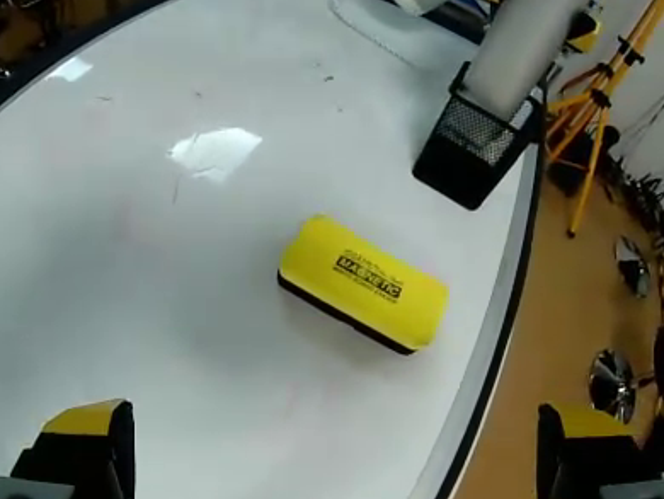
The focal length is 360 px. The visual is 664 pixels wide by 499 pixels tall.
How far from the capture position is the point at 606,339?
4.049 feet

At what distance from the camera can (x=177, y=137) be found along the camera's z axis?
0.292m

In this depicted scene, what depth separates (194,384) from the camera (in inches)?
7.84

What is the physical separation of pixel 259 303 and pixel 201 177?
11.8cm

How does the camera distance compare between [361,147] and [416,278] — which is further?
[361,147]

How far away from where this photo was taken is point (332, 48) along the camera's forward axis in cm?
41.1

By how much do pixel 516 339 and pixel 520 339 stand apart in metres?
0.017

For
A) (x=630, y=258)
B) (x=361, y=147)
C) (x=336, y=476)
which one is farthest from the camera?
(x=630, y=258)

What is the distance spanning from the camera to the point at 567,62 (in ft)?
5.094

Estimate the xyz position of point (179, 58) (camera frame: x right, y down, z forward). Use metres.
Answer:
(-0.179, -0.224, 0.352)

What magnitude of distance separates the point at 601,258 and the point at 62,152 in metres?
2.047

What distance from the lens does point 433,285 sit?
23.3cm

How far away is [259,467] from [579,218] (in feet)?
5.877

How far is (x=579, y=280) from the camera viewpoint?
1360 mm

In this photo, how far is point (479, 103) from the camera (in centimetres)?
24.2

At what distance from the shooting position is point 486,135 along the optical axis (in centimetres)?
25.1

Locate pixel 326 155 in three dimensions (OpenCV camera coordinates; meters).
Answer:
(-0.005, -0.083, 0.311)

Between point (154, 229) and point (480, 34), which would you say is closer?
point (154, 229)

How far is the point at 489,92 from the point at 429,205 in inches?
4.42

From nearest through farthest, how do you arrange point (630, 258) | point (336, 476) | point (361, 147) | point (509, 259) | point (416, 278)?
point (336, 476)
point (416, 278)
point (509, 259)
point (361, 147)
point (630, 258)

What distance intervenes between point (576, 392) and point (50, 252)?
61.50 inches

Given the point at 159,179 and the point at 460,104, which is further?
the point at 159,179

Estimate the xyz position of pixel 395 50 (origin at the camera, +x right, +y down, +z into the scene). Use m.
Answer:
(0.088, -0.279, 0.442)
